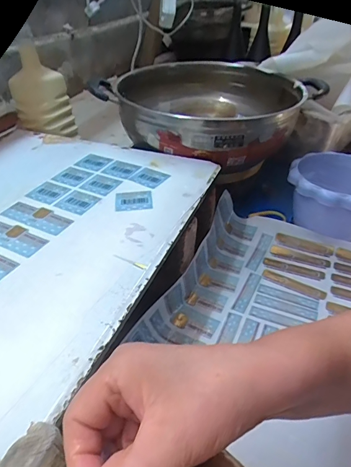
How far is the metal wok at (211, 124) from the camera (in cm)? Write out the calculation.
Opposite edges: (90, 81), (285, 142)
Real span ~ 37.4 cm
Span in the image = sqrt((285 - 90)**2 + (142 - 81)**2) = 204 px
Focal length ~ 370 px
Depth = focal length * real span / span in the image = 370 * 37.4 / 204 = 67.8 cm
